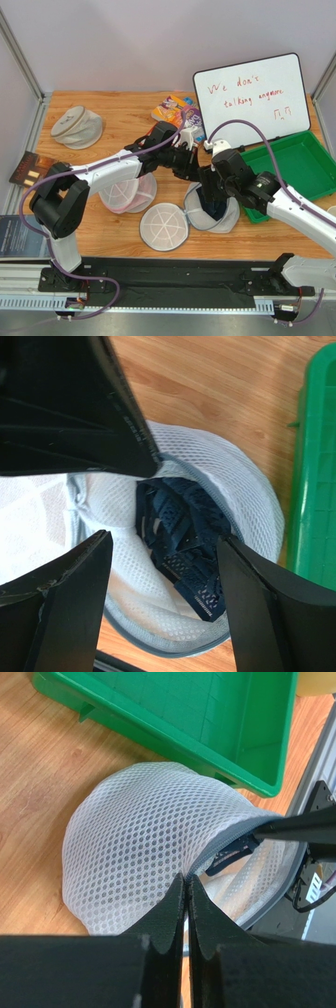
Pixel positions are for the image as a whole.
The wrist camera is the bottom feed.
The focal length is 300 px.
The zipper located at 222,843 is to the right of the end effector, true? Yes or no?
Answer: yes
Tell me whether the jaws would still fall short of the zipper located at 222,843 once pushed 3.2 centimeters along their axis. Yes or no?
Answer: no
